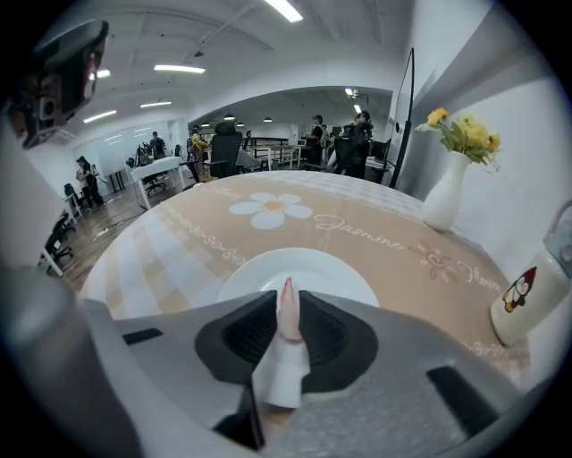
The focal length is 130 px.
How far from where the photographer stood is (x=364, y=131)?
84.9 centimetres

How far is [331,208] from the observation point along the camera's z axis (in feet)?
1.037

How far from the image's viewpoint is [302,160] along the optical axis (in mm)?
4752

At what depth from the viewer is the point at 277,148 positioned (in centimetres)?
337.3

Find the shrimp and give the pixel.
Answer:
[288,314]

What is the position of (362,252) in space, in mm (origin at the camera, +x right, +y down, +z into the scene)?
(118, 41, 193)

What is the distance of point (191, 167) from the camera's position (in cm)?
134.0

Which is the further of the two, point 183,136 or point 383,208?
point 183,136

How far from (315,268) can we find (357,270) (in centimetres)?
5.9

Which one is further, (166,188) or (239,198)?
(166,188)

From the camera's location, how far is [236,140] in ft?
4.283

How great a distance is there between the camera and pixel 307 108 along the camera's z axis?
3815 millimetres

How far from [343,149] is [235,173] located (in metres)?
1.271

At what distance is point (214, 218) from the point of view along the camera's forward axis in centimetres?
25.9

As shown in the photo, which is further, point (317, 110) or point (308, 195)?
point (317, 110)

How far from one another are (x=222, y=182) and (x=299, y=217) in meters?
0.375

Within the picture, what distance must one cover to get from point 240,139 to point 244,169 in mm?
350

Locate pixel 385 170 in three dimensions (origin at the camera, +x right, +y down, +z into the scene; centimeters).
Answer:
(115.9, -65.3, 130.7)
